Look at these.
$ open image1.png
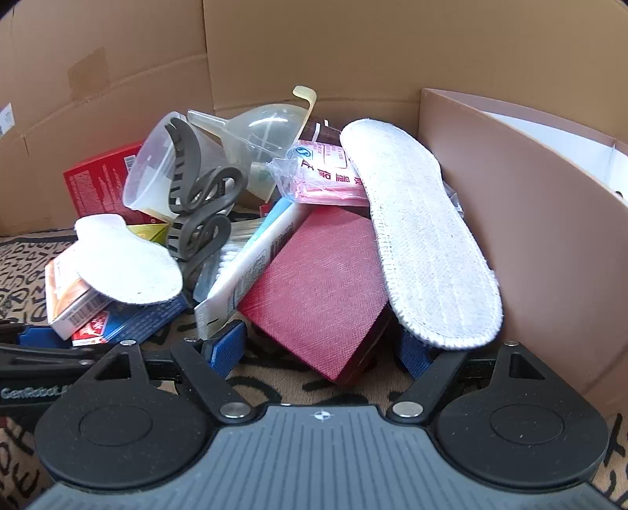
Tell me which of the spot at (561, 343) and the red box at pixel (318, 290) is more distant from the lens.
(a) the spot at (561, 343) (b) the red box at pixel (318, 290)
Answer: b
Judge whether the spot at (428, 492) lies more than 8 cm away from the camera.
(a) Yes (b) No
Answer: b
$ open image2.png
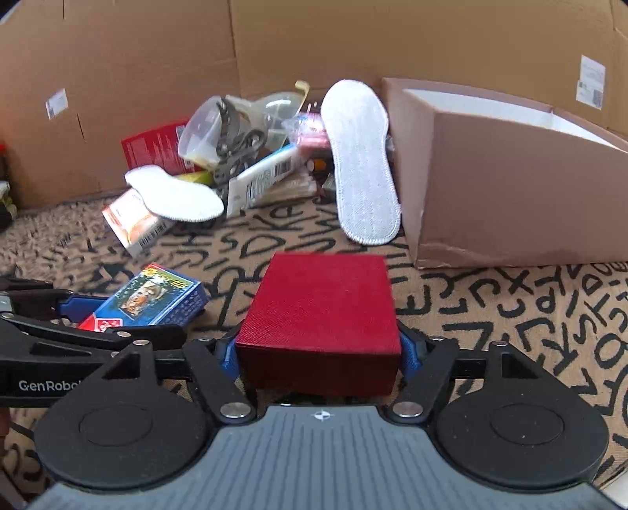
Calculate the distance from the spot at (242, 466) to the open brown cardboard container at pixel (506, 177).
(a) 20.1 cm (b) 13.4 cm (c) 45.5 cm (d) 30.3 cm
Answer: a
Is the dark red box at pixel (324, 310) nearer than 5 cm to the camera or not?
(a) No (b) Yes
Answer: a
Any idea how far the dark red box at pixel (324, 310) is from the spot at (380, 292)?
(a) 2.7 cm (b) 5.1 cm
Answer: a
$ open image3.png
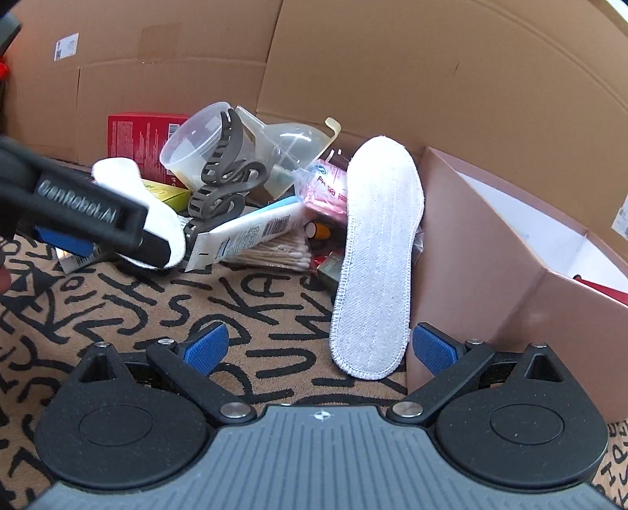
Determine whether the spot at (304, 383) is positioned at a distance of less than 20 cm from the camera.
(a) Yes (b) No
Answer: a
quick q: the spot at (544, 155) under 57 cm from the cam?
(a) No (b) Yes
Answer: b
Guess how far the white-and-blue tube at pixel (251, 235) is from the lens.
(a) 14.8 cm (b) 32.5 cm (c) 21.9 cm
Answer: c
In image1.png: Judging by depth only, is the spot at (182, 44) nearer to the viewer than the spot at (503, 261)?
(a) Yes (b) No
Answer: b
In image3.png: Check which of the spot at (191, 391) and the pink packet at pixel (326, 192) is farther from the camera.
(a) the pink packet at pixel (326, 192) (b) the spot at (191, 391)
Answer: a
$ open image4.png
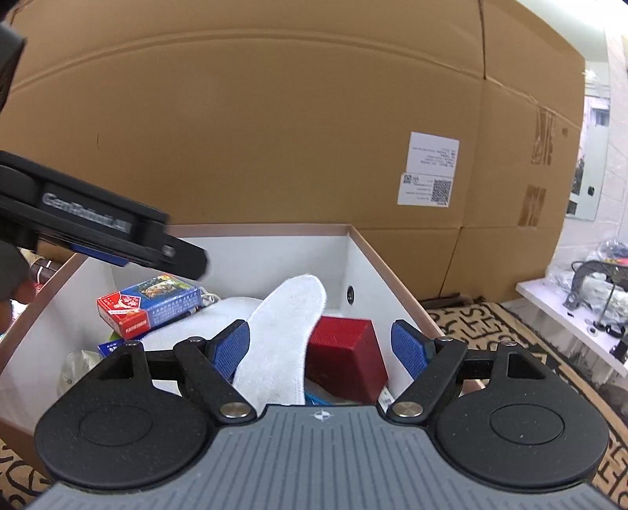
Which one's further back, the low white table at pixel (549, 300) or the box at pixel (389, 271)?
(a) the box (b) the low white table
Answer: b
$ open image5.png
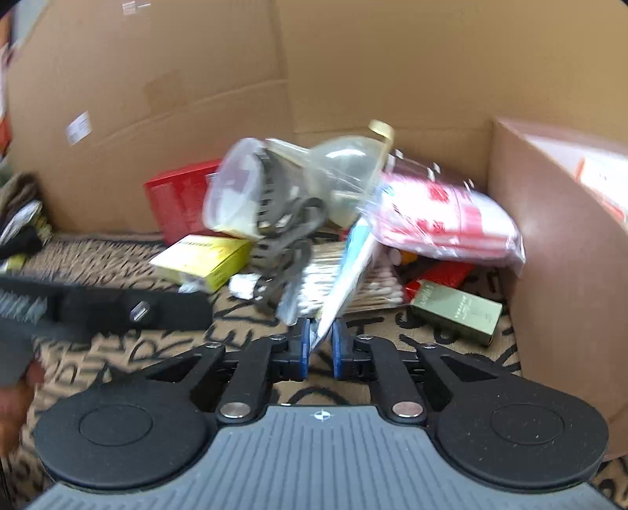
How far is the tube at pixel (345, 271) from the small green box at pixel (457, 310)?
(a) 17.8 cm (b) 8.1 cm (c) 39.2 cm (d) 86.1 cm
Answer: b
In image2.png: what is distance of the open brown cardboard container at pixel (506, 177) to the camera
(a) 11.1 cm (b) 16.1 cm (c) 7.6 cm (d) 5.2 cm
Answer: b
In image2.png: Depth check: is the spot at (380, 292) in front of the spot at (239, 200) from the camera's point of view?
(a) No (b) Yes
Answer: b
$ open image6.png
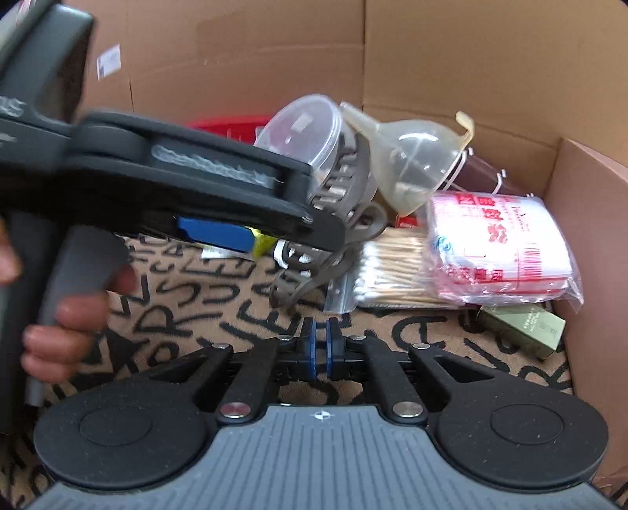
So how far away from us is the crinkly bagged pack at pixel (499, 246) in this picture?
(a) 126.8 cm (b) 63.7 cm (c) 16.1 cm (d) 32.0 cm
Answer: c
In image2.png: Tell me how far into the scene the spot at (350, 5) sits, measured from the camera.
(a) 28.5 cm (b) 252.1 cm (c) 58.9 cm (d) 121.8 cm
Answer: a
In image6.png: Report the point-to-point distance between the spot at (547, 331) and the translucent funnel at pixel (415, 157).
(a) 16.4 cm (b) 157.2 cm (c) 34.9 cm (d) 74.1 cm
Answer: a
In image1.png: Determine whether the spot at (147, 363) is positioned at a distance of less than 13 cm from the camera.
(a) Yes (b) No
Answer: a
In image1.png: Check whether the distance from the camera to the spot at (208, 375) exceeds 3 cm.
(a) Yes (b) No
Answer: a
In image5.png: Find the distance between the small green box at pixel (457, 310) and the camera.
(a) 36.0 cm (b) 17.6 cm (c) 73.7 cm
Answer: b
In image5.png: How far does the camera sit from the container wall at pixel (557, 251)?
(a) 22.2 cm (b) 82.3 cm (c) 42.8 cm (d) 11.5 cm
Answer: d
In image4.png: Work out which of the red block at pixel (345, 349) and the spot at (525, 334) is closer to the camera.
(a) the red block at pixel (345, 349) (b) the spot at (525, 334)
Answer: a
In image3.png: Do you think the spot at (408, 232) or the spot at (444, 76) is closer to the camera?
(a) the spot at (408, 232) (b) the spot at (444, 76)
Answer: a
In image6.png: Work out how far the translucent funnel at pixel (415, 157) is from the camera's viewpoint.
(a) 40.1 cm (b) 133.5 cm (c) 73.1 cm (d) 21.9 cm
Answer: d
